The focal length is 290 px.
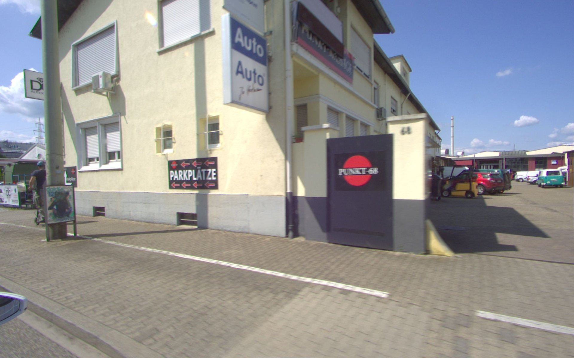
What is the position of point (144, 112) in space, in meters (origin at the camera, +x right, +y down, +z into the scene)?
(-4.46, -2.15, 9.13)

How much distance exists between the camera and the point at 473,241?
6.04 metres

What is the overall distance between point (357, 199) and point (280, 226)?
6.07 ft

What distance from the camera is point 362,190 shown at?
17.9 feet

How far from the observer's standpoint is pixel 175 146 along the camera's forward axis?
8405 millimetres

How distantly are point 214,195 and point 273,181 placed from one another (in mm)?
1876

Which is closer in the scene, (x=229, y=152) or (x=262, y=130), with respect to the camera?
(x=262, y=130)

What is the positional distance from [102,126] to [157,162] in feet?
11.9

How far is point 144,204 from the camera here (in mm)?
9211

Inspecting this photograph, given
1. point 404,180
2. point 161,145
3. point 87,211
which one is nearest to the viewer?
point 404,180

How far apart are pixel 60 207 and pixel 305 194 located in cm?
599

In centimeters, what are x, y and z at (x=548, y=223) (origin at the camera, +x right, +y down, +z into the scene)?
(796, 113, 896)

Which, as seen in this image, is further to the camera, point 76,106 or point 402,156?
point 76,106

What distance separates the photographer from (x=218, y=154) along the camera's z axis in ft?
24.7

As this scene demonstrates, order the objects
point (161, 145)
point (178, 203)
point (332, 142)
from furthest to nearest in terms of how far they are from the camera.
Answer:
point (161, 145)
point (178, 203)
point (332, 142)

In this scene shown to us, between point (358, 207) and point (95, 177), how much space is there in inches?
396

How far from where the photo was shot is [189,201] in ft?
26.5

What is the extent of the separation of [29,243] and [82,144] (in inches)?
233

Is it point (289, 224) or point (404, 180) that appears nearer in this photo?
point (404, 180)

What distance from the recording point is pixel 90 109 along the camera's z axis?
1093cm

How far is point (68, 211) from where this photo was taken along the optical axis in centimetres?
734

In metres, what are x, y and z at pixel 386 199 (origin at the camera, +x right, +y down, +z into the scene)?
(1.77, 0.26, 5.25)

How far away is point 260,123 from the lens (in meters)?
6.77
